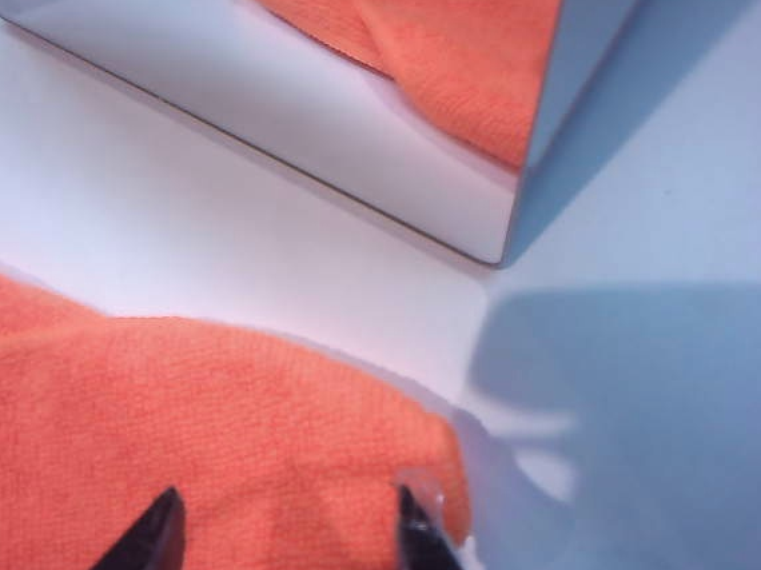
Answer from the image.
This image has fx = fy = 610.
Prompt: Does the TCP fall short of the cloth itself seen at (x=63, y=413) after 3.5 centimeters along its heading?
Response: Yes.

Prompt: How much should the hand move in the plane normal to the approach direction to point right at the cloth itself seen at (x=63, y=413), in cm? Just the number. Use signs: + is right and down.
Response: (-6.3, 3.0)

